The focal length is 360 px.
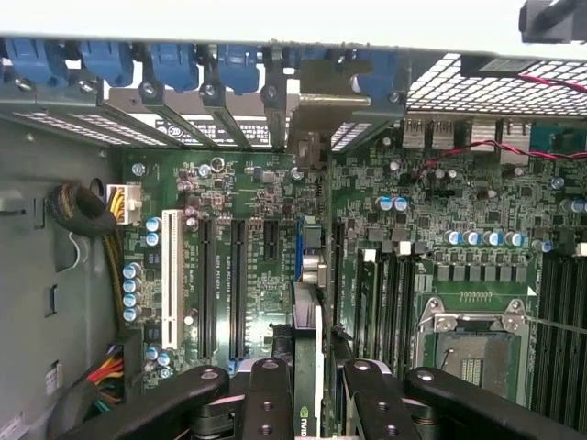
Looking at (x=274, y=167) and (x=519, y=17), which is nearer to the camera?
(x=519, y=17)

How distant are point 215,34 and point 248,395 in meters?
0.084

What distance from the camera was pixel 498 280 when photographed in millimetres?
233

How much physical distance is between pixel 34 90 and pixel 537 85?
0.615 feet

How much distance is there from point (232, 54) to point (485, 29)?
0.217 ft

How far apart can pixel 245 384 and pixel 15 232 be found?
0.393 feet

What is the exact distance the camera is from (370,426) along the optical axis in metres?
0.075

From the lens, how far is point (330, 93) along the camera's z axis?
0.111m

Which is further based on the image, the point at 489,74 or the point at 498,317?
the point at 498,317

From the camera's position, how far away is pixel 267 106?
0.123 m

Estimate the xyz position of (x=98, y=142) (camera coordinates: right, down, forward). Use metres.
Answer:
(-0.106, -0.045, 0.195)

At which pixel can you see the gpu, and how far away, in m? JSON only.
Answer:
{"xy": [304, 353], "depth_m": 0.128}

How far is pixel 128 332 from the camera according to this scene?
227mm

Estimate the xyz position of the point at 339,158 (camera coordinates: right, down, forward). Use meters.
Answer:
(0.030, -0.042, 0.230)

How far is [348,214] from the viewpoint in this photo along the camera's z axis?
0.233 metres

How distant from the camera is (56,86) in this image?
0.115 m

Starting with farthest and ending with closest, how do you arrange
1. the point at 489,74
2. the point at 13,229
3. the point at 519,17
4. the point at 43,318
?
the point at 43,318 > the point at 13,229 > the point at 489,74 > the point at 519,17

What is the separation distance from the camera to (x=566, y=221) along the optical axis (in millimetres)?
236
